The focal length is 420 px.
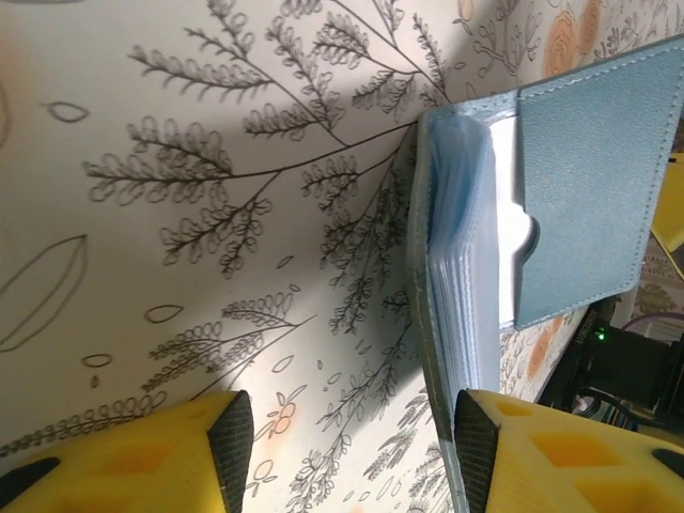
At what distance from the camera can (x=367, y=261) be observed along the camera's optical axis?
0.397ft

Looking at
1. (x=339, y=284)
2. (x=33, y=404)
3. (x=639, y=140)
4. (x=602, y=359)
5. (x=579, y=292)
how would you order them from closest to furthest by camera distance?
(x=33, y=404)
(x=339, y=284)
(x=639, y=140)
(x=579, y=292)
(x=602, y=359)

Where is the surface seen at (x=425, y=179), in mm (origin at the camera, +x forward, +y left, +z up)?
(107, -21, 20)

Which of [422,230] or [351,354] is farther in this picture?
[351,354]

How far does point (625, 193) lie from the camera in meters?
0.149

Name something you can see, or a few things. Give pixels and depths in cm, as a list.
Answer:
- table (160, 107): 6.8 cm
- card holder (583, 182): 14.1 cm

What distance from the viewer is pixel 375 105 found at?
0.107m

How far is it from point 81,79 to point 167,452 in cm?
5.9

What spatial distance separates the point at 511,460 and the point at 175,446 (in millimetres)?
54

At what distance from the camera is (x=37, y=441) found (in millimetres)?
67

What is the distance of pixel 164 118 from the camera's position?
6.9 centimetres

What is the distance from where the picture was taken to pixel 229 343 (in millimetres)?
91

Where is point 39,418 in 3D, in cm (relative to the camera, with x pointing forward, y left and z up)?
(6.7, 5.0, -2.6)

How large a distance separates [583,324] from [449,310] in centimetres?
36.3

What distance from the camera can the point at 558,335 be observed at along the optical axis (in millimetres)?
334

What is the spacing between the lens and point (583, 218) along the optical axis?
150 mm

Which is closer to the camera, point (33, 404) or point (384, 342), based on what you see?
point (33, 404)

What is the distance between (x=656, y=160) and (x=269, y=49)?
0.138 m
